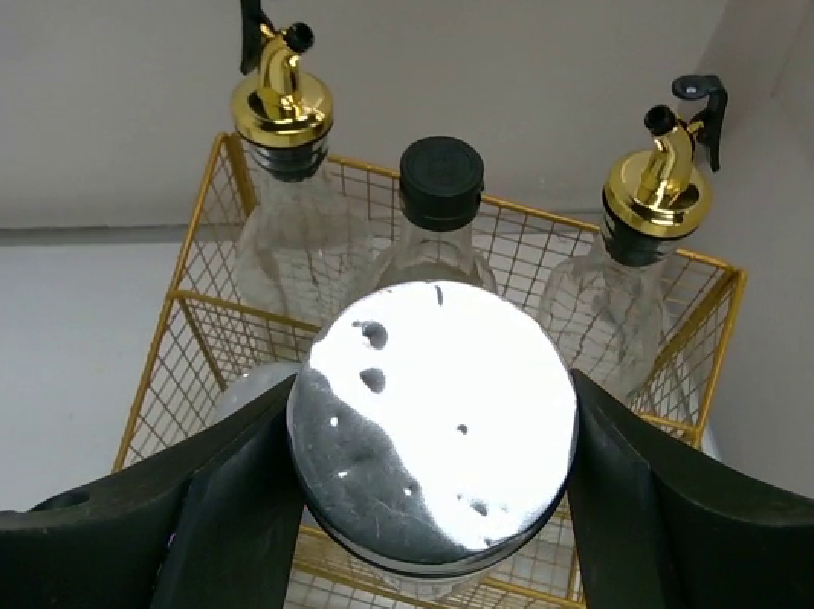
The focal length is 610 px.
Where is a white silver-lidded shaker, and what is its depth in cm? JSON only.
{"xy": [434, 417], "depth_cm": 11.4}
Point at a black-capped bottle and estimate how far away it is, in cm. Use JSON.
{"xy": [440, 180], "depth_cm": 21.5}
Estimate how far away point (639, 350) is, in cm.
26.1
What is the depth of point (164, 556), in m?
0.073
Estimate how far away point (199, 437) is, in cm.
10.1
